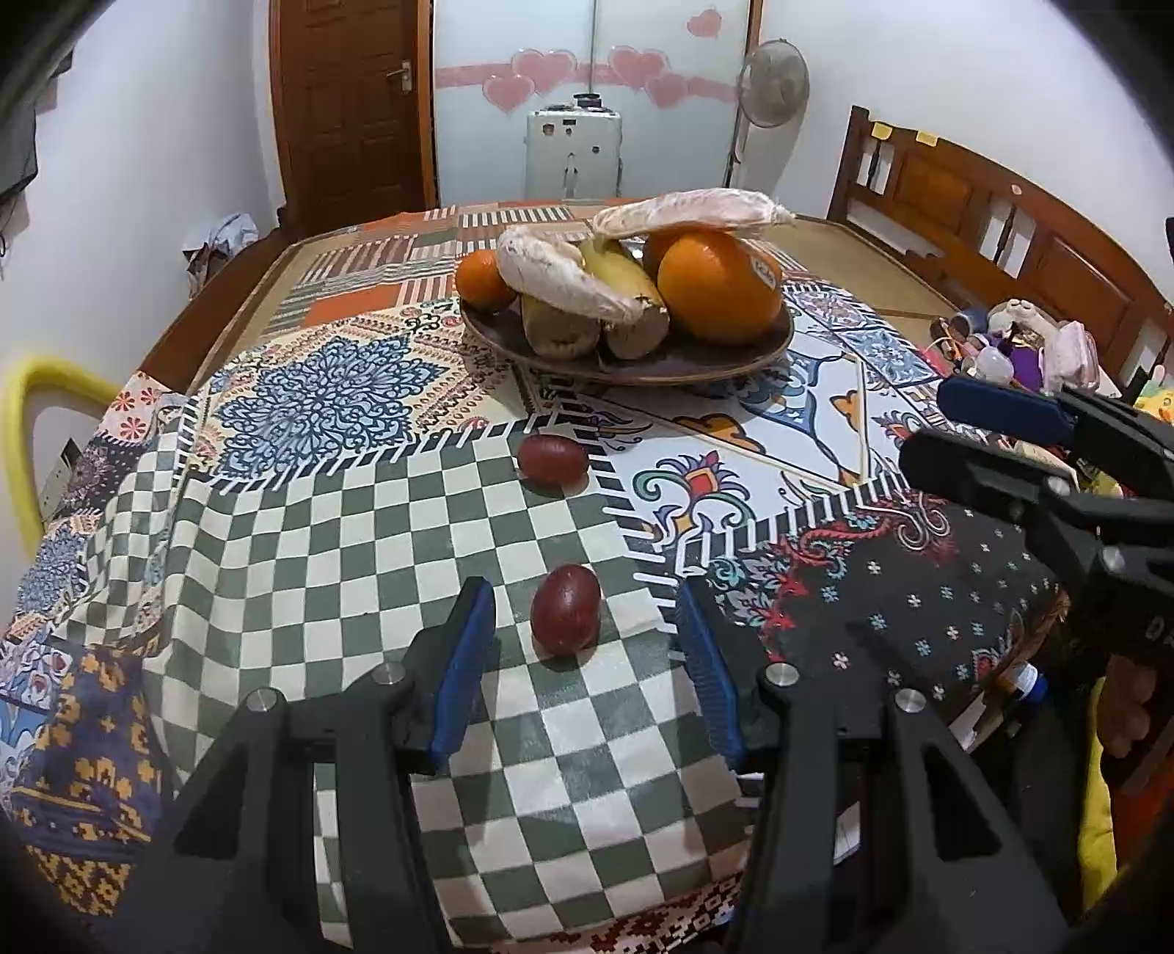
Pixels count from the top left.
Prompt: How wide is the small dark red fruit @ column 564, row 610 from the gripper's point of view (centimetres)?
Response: Maybe 1.9 cm.

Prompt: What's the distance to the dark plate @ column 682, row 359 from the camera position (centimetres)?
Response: Approximately 22.1 cm.

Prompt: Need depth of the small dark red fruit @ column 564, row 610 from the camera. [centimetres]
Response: Roughly 12.1 cm.

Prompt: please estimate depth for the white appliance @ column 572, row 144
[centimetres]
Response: That's 135.6 cm.

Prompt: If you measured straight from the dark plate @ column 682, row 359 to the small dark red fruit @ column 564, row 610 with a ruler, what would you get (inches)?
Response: 5.8 in or so.

